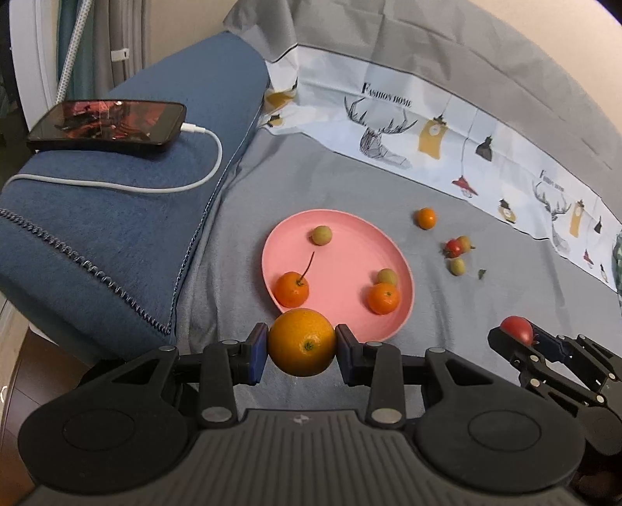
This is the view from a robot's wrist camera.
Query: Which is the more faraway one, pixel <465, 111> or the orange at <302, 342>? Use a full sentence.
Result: Of pixel <465, 111> and the orange at <302, 342>, the more distant from the viewpoint is pixel <465, 111>.
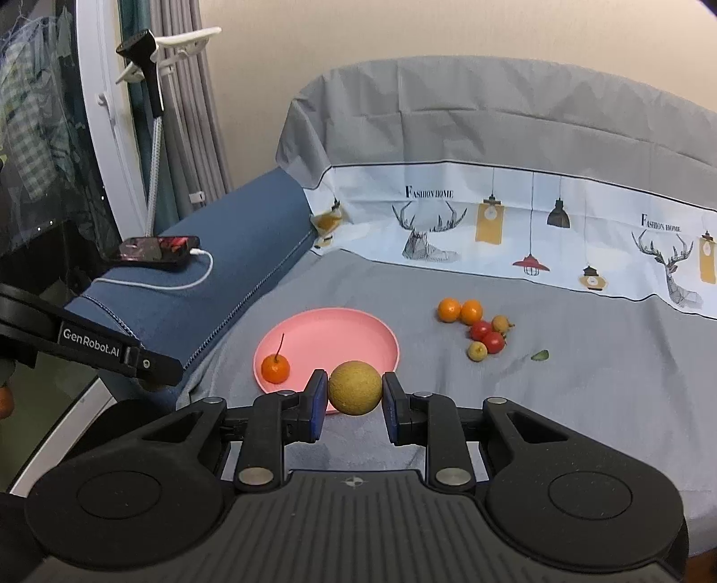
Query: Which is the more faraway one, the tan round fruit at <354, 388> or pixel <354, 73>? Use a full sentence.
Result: Of the tan round fruit at <354, 388> and pixel <354, 73>, the more distant from the viewpoint is pixel <354, 73>.
